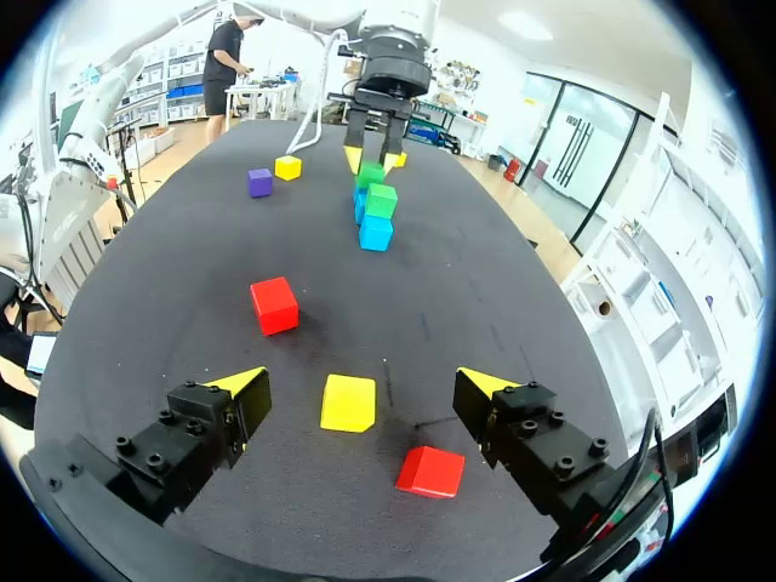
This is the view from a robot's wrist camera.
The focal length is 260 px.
Suppose the green cube seen at (x=381, y=197) gets packed so it sits right over the purple cube seen at (x=260, y=178). In the photo, does the green cube seen at (x=381, y=197) move left or right? Answer in JSON.

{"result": "left"}

If the picture were reflected across its vertical centre line, is the green cube seen at (x=381, y=197) then to the left or right of the purple cube seen at (x=260, y=178)? Answer in JSON.

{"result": "left"}

If pixel size alone were used to judge real size, would that method underestimate or overestimate the red cube seen at (x=275, y=306) relative to the purple cube seen at (x=260, y=178)? Answer in JSON.

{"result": "overestimate"}

If they were exactly equal in size, which would fill less of the frame: the green cube seen at (x=381, y=197) or the red cube seen at (x=275, y=306)? Answer in JSON.

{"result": "the green cube"}

If the yellow cube seen at (x=348, y=397) is ranked as more distant from the camera than the green cube seen at (x=381, y=197), is that ranking wrong or correct? Answer in JSON.

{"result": "wrong"}

